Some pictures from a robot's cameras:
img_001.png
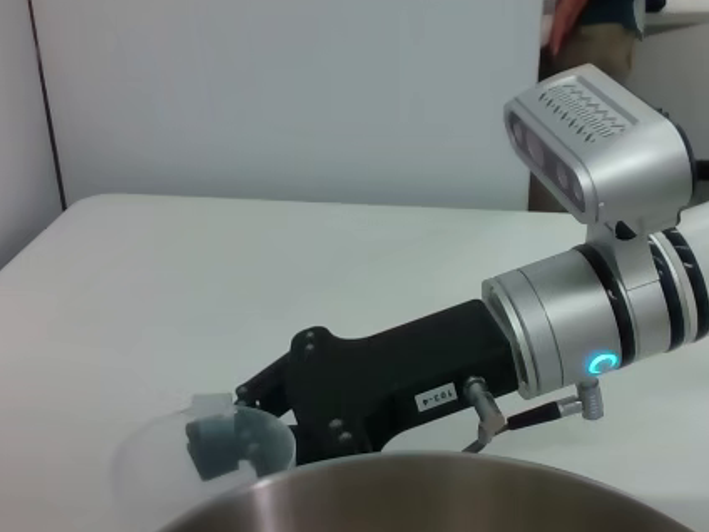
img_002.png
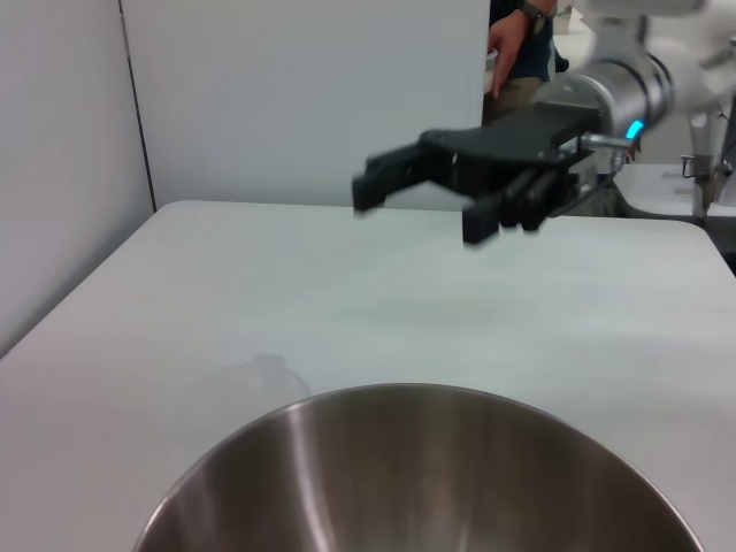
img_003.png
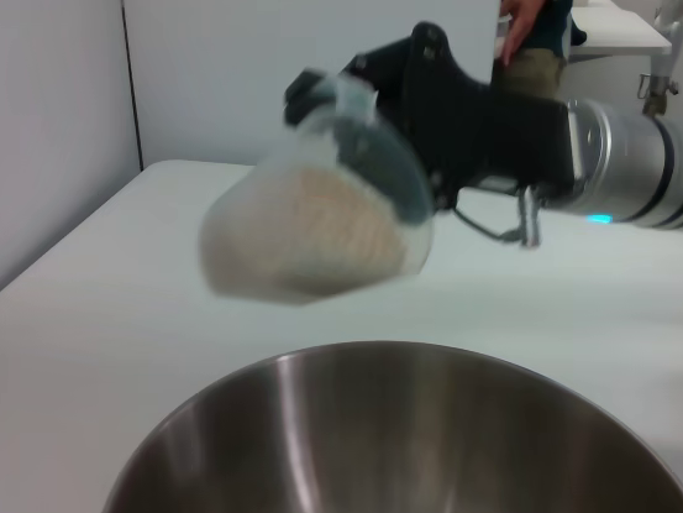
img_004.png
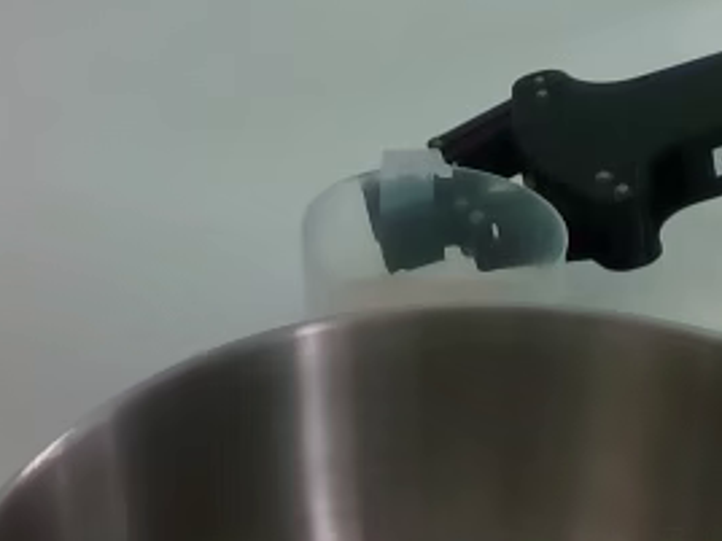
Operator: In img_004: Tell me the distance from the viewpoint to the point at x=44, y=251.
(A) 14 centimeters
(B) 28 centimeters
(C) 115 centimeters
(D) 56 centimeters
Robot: D
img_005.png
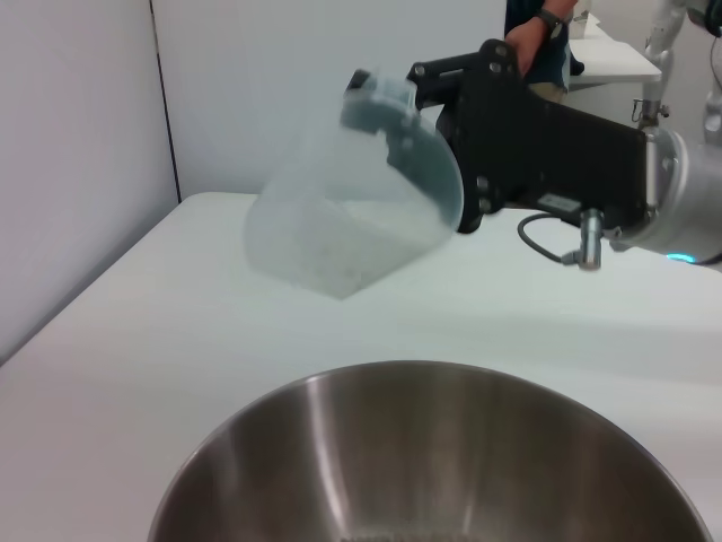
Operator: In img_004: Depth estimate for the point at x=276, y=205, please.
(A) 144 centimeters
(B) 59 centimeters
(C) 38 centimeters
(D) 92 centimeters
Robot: B
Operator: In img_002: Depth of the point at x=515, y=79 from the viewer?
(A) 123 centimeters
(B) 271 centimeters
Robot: A
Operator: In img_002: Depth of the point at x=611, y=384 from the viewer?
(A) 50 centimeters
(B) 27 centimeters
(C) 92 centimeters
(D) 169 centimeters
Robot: A
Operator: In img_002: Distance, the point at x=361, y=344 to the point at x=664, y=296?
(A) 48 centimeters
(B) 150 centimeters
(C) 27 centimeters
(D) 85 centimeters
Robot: C
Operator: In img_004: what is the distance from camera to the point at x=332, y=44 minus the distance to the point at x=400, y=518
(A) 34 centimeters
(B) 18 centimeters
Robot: A
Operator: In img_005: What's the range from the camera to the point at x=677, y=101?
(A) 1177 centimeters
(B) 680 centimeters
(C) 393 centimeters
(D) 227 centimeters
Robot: D
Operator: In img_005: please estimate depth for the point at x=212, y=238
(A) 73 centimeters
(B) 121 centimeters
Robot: A
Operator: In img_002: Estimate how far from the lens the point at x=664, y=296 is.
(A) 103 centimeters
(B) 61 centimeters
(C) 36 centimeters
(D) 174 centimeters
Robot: B
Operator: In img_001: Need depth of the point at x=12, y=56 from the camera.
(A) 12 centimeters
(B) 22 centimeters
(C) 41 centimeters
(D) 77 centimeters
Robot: D
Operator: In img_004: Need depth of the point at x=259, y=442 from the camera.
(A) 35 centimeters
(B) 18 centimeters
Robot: A
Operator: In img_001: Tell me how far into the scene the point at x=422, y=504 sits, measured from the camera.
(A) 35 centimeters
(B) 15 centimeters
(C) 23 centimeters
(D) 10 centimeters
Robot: A
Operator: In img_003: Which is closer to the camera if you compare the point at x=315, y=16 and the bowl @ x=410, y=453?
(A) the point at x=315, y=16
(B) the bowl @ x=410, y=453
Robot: B
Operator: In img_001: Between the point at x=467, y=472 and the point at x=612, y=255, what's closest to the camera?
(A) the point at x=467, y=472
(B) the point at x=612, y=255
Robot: A
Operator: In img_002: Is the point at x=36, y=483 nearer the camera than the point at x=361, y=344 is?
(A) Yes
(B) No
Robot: A
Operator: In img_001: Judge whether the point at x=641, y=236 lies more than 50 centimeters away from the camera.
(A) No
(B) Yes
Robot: A
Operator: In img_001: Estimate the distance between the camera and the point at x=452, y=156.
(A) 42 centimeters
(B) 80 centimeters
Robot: B
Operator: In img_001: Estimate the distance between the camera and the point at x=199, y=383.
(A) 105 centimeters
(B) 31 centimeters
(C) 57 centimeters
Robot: C
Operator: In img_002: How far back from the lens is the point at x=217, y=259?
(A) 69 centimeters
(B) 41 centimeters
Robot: A
